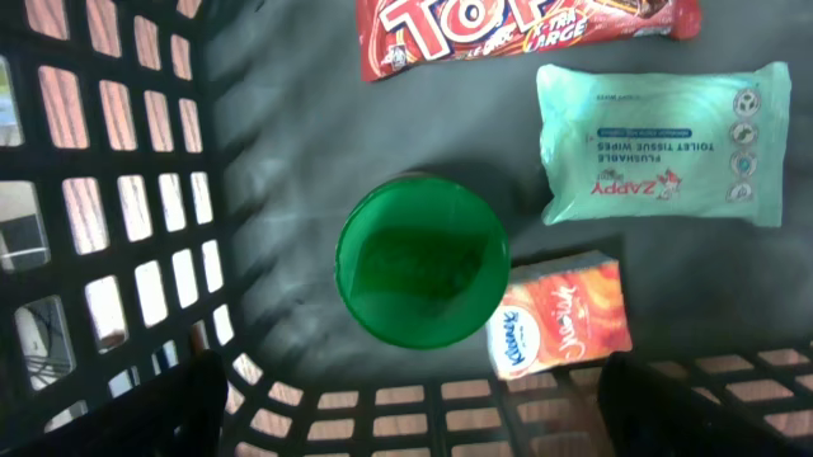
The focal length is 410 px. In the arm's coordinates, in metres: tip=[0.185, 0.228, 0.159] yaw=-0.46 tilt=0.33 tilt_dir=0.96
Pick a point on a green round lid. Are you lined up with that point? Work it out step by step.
Green round lid: at (422, 259)
Going straight down, the gripper lands at: (398, 297)
Gap right in the picture ≈ 0.009 m
Gap up in the picture ≈ 0.015 m
Picture right, in the arm's axes = (cos(yaw), sin(yaw)) = (cos(-0.46), sin(-0.46)) = (0.896, -0.444)
Picture up, in the arm's axes = (-sin(yaw), cos(yaw)) = (0.444, 0.896)
Move = gap right × picture right + gap up × picture up = 0.009 × (0.896, -0.444) + 0.015 × (0.444, 0.896) = (0.015, 0.009) m
Goal = tip + move = (0.185, 0.228) + (0.015, 0.009) = (0.200, 0.237) m
Distance to move = √(0.015² + 0.009²) = 0.017 m
Lined up (within 0.02 m)? 0.017 < 0.02, so yes
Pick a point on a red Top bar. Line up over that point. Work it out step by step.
Red Top bar: at (521, 31)
Going straight down, the gripper lands at: (398, 297)
Gap right in the picture ≈ 0.064 m
Gap up in the picture ≈ 0.121 m
Picture right, in the arm's axes = (cos(yaw), sin(yaw)) = (cos(-0.46), sin(-0.46)) = (0.896, -0.444)
Picture up, in the arm's axes = (-sin(yaw), cos(yaw)) = (0.444, 0.896)
Move = gap right × picture right + gap up × picture up = 0.064 × (0.896, -0.444) + 0.121 × (0.444, 0.896) = (0.111, 0.080) m
Goal = tip + move = (0.185, 0.228) + (0.111, 0.080) = (0.296, 0.308) m
Distance to move = √(0.111² + 0.080²) = 0.137 m
Lined up before moving (within 0.02 m)? 0.137 ≥ 0.02, so no
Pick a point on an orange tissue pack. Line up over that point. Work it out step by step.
Orange tissue pack: at (558, 316)
Going straight down, the gripper lands at: (398, 297)
Gap right in the picture ≈ 0.087 m
Gap up in the picture ≈ -0.027 m
Picture right, in the arm's axes = (cos(yaw), sin(yaw)) = (cos(-0.46), sin(-0.46)) = (0.896, -0.444)
Picture up, in the arm's axes = (-sin(yaw), cos(yaw)) = (0.444, 0.896)
Move = gap right × picture right + gap up × picture up = 0.087 × (0.896, -0.444) + (-0.027) × (0.444, 0.896) = (0.066, -0.063) m
Goal = tip + move = (0.185, 0.228) + (0.066, -0.063) = (0.251, 0.165) m
Distance to move = √(0.066² + (-0.063)²) = 0.091 m
Lined up before moving (within 0.02 m)? 0.091 ≥ 0.02, so no
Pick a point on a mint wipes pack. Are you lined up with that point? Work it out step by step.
Mint wipes pack: at (661, 145)
Going straight down, the gripper lands at: (398, 297)
Gap right in the picture ≈ 0.136 m
Gap up in the picture ≈ 0.063 m
Picture right, in the arm's axes = (cos(yaw), sin(yaw)) = (cos(-0.46), sin(-0.46)) = (0.896, -0.444)
Picture up, in the arm's axes = (-sin(yaw), cos(yaw)) = (0.444, 0.896)
Move = gap right × picture right + gap up × picture up = 0.136 × (0.896, -0.444) + 0.063 × (0.444, 0.896) = (0.150, -0.004) m
Goal = tip + move = (0.185, 0.228) + (0.150, -0.004) = (0.335, 0.224) m
Distance to move = √(0.150² + (-0.004)²) = 0.150 m
Lined up (within 0.02 m)? 0.150 ≥ 0.02, so no
